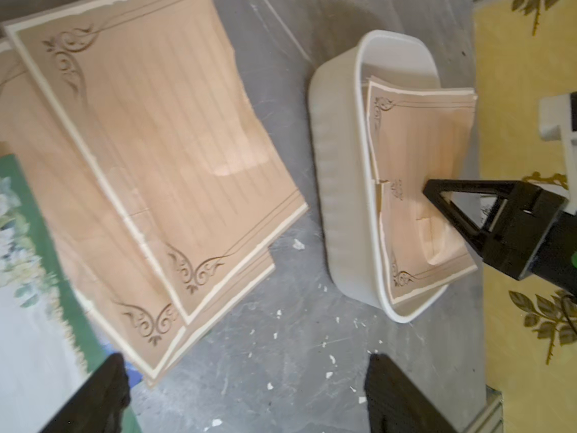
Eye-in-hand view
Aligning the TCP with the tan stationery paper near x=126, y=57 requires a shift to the left.
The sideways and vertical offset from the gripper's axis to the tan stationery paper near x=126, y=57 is 7cm to the left and 6cm up.
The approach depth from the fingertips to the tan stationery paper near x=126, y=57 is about 15cm.
